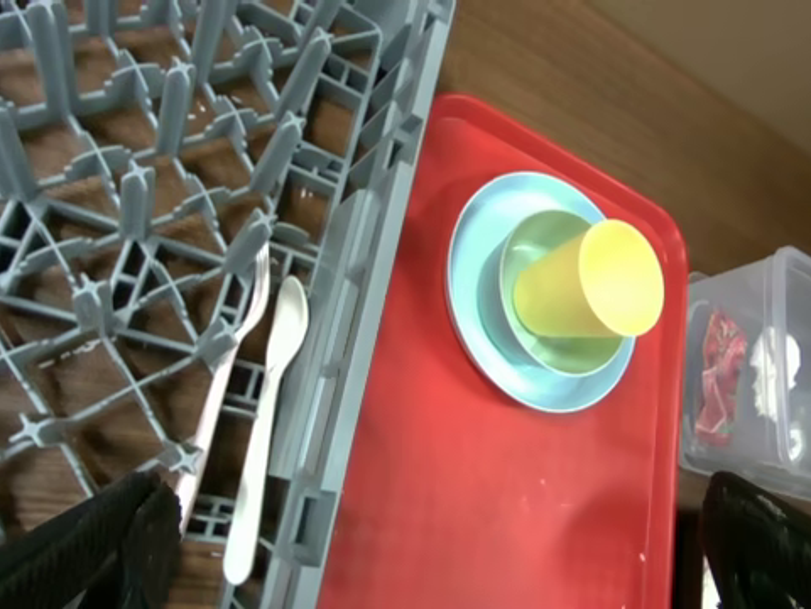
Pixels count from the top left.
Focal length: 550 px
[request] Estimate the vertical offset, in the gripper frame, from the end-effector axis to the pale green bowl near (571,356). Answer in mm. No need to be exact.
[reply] Move the gripper 135 mm down.
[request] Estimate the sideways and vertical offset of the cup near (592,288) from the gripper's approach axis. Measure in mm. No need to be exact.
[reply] The gripper should go 94 mm to the right and 67 mm down.
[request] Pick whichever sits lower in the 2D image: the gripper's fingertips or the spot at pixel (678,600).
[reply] The spot at pixel (678,600) is lower in the 2D image.
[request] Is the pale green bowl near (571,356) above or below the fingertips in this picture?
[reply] The pale green bowl near (571,356) appears above the fingertips in the picture.
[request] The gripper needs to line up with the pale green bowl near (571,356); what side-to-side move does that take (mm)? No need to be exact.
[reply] Probably 96 mm to the right.
